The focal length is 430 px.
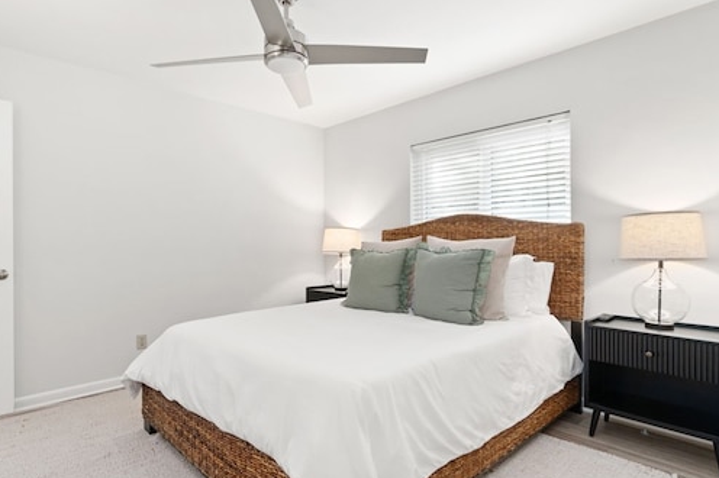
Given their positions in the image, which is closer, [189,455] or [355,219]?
[189,455]

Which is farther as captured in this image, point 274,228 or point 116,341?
point 274,228

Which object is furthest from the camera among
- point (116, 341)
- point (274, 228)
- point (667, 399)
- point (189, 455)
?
point (274, 228)

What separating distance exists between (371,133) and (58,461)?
3.75 meters

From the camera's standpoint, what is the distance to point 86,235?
10.8ft

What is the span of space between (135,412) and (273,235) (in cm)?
220

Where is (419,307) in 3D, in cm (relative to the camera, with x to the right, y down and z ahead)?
(37, 44, 273)

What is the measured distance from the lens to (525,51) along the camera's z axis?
10.5 feet

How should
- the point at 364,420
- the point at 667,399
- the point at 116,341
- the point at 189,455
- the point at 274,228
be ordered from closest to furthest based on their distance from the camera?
1. the point at 364,420
2. the point at 189,455
3. the point at 667,399
4. the point at 116,341
5. the point at 274,228

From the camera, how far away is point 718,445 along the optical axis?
7.26 ft

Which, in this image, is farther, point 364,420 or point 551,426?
point 551,426

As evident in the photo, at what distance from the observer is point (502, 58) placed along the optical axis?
330 centimetres

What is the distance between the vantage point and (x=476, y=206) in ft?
12.4

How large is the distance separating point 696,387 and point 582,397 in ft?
2.09

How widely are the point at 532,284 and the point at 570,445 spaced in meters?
0.99

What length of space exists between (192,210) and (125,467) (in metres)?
2.32

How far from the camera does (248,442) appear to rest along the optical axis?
1694 millimetres

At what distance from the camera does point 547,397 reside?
2.58 metres

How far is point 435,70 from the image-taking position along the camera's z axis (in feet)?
11.4

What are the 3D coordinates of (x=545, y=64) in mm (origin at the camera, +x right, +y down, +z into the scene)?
(1370, -1289, 3299)

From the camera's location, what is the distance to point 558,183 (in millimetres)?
3286

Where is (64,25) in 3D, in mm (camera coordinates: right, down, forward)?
(-1876, -1354, 2669)

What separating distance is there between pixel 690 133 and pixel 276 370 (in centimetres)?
274
